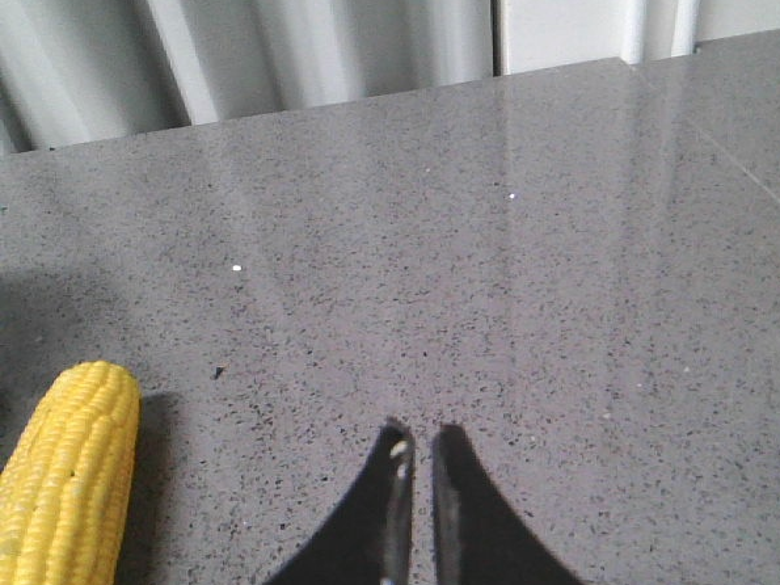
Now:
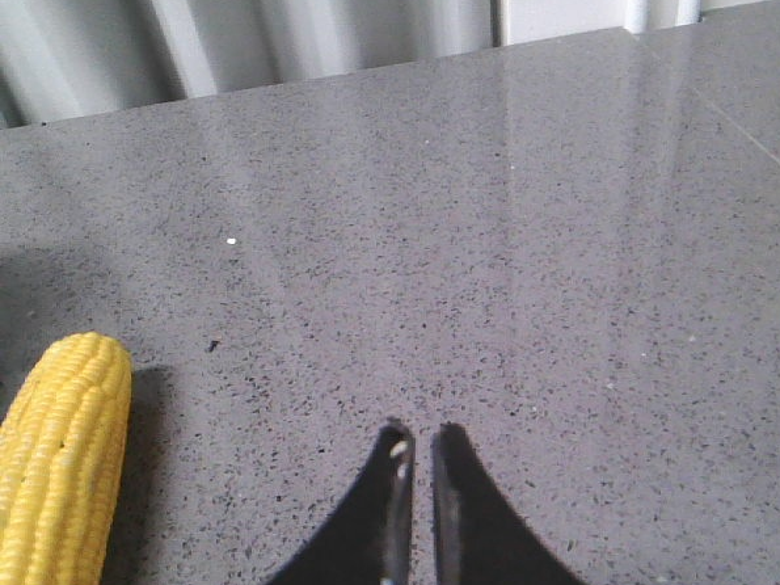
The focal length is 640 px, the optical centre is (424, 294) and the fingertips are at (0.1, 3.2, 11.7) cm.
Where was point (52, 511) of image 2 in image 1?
[63, 539]
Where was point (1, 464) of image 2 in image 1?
[13, 493]
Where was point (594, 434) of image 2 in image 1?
[591, 465]
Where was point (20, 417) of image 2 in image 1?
[31, 446]
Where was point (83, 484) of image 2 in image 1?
[92, 513]
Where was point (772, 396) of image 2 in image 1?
[765, 428]
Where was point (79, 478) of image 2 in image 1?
[89, 506]
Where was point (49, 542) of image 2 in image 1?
[59, 570]
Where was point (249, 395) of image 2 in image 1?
[253, 423]
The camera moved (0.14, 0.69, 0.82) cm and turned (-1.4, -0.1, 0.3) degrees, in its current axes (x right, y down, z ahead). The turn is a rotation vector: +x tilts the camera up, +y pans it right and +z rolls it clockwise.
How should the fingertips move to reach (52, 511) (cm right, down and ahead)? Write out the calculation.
Same point in image 1: (63, 539)
Lens distortion: small
Corrected for the turn = (63, 539) rotated by (1.4, 0.1, -0.3) degrees = (69, 523)
Disparity in x = 69 - 52 = 17 px
Pixels from centre = 69 - 424 = -355 px
Depth = (focal length * move right - pixels from centre * move ahead) / disparity = (640 * 0.14 - (-355) * 0.82) / 17 = (89.6 - (-291.1)) / 17 = 380.7 / 17 = 22.4 cm
Right of the camera ≈ -12.9 cm
Down from the camera ≈ 7.5 cm
Offset = (right, down, depth) - fingertips = (-12.9, 7.5, 22.4) - (0.1, 3.2, 11.7) = (-13.0, 4.3, 10.7) cm
Between the fingers? no
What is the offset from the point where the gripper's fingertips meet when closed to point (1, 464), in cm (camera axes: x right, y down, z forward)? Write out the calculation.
Same point in image 1: (13, 493)
Lens distortion: small
Corrected for the turn = (13, 493) rotated by (1.4, 0.1, -0.3) degrees = (19, 478)
Disparity in x = 19 - 1 = 18 px
Pixels from centre = 19 - 424 = -405 px
Depth = (focal length * move right - pixels from centre * move ahead) / disparity = (640 * 0.14 - (-405) * 0.82) / 18 = (89.6 - (-332.1)) / 18 = 421.7 / 18 = 23.4 cm
Right of the camera ≈ -15.3 cm
Down from the camera ≈ 6.2 cm
Offset = (right, down, depth) - fingertips = (-15.3, 6.2, 23.4) - (0.1, 3.2, 11.7) = (-15.4, 3.0, 11.7) cm
Between the fingers? no
